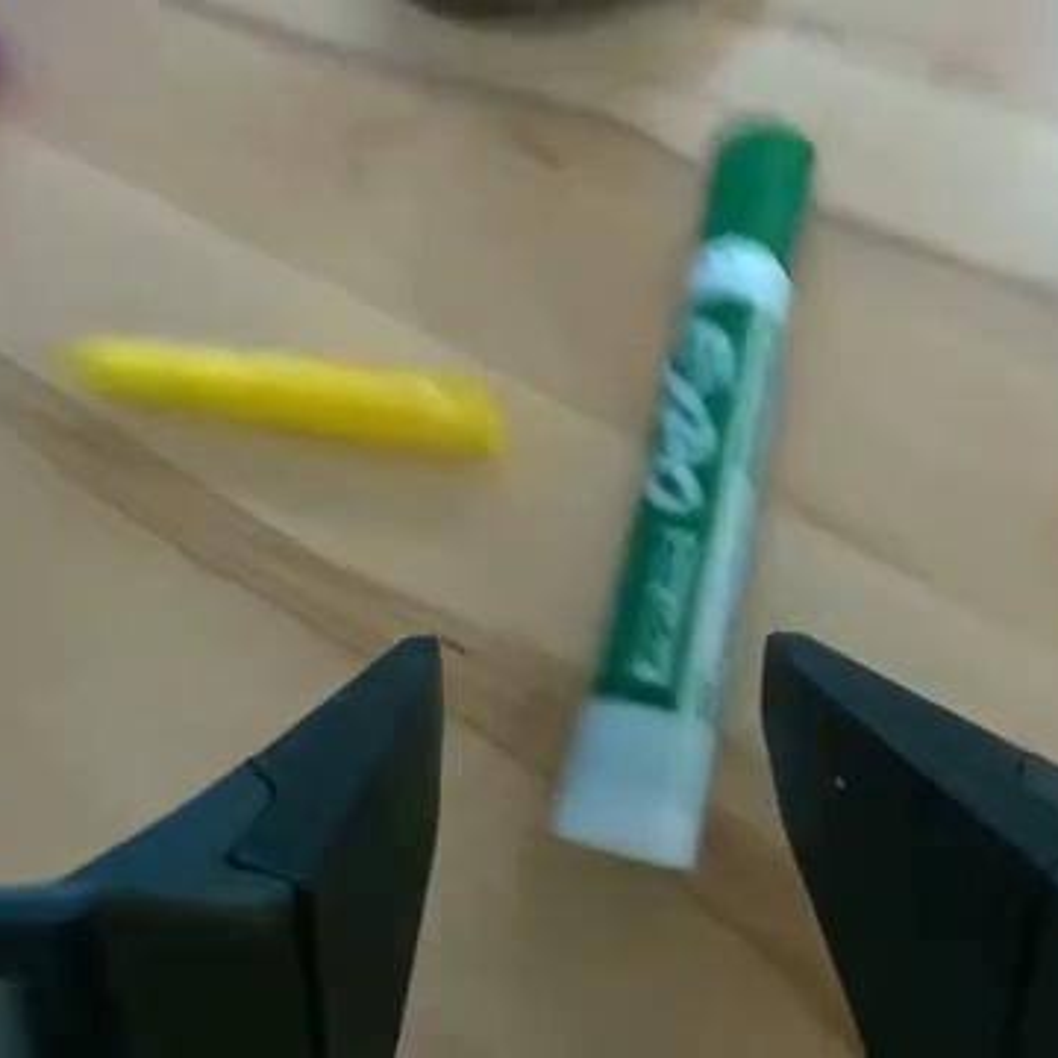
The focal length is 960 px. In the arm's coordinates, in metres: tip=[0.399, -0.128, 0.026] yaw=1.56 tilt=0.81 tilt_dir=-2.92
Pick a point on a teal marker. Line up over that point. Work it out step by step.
Teal marker: at (636, 783)
Spot straight below the gripper: (640, 719)
Gap right in the image ≈ -0.002 m
Gap up in the image ≈ -0.008 m
Image right, in the arm's axes = (cos(yaw), sin(yaw)) = (cos(1.56), sin(1.56)) = (0.011, 1.000)
Image up, in the arm's axes = (-sin(yaw), cos(yaw)) = (-1.000, 0.011)
Move = gap right × image right + gap up × image up = -0.002 × (0.011, 1.000) + (-0.008) × (-1.000, 0.011) = (0.008, -0.002) m
Goal = tip + move = (0.399, -0.128) + (0.008, -0.002) = (0.407, -0.130) m
Distance to move = √(0.008² + (-0.002)²) = 0.008 m
Lined up before moving (within 0.02 m)? 0.008 < 0.02, so yes
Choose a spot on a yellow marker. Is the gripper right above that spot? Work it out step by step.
Yellow marker: at (374, 407)
Spot straight below the gripper: (640, 719)
Gap right in the image ≈ -0.043 m
Gap up in the image ≈ 0.055 m
Image right, in the arm's axes = (cos(yaw), sin(yaw)) = (cos(1.56), sin(1.56)) = (0.011, 1.000)
Image up, in the arm's axes = (-sin(yaw), cos(yaw)) = (-1.000, 0.011)
Move = gap right × image right + gap up × image up = -0.043 × (0.011, 1.000) + 0.055 × (-1.000, 0.011) = (-0.055, -0.042) m
Goal = tip + move = (0.399, -0.128) + (-0.055, -0.042) = (0.344, -0.170) m
Distance to move = √((-0.055)² + (-0.042)²) = 0.069 m
Lined up (within 0.02 m)? 0.069 ≥ 0.02, so no
